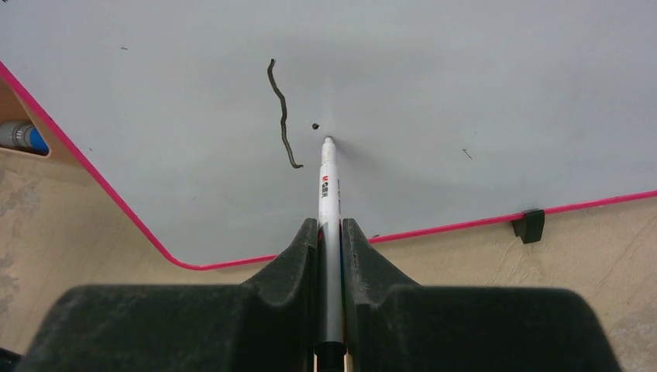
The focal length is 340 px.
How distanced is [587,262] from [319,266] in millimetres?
261

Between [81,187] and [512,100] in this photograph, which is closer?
[512,100]

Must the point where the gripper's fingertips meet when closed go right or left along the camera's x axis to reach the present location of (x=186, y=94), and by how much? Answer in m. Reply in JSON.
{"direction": "left", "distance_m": 0.078}

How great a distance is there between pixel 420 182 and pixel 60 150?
33.4cm

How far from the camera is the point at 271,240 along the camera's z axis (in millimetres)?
256

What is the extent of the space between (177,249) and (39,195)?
8.63 inches

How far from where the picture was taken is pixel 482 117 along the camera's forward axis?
0.19 metres

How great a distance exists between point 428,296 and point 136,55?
186 mm

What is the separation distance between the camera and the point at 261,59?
168 millimetres

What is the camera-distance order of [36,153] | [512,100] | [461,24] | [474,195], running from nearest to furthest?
[461,24]
[512,100]
[474,195]
[36,153]

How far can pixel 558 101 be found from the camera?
18.7 cm

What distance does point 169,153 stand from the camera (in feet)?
0.67

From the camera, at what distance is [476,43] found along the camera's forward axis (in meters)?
0.17

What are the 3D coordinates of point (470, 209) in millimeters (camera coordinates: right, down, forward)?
(98, 13, 244)

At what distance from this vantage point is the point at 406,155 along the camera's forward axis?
0.689 ft

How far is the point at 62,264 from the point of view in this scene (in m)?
0.34

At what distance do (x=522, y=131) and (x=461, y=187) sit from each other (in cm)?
5.2

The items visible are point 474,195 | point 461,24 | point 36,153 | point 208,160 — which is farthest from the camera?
point 36,153

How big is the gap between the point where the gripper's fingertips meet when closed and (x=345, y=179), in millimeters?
76

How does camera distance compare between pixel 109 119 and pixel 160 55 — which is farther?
pixel 109 119

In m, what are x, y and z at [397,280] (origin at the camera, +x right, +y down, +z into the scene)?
(0.015, 0.021, 0.081)

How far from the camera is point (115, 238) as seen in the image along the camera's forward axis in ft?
1.09

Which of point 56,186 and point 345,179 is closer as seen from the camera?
point 345,179

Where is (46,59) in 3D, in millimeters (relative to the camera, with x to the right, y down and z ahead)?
(-143, -66, 164)

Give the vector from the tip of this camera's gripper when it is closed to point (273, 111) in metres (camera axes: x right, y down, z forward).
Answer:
(-0.032, -0.060, 0.037)

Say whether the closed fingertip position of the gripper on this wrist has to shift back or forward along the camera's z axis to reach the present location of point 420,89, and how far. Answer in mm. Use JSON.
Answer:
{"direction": "forward", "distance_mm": 31}

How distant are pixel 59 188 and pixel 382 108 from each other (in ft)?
1.18
